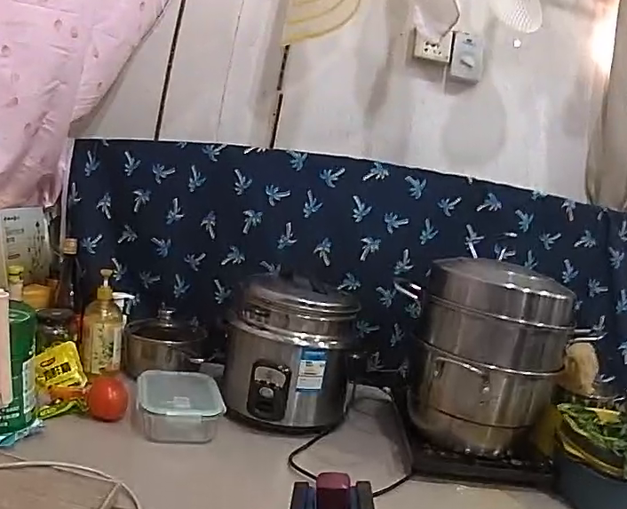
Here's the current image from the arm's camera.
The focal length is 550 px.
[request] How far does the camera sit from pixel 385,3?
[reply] 1.266 m
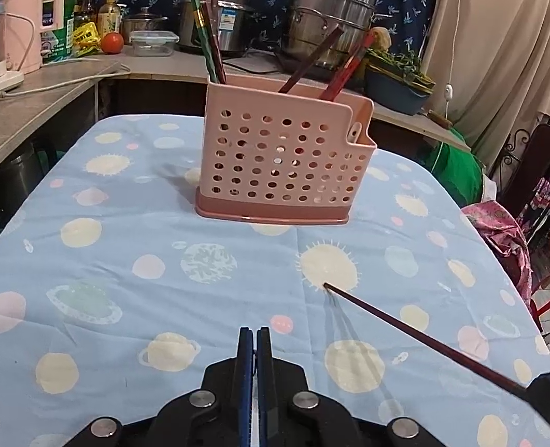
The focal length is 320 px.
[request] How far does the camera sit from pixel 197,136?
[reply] 0.505 m
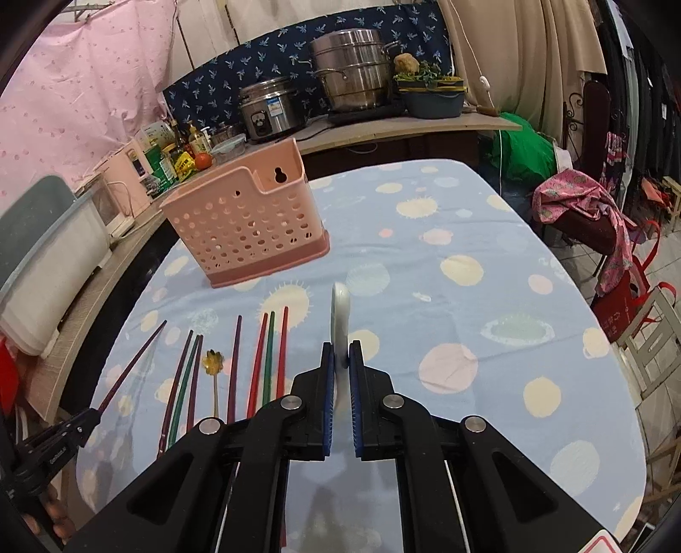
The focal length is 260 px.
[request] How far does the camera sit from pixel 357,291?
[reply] 0.276 m
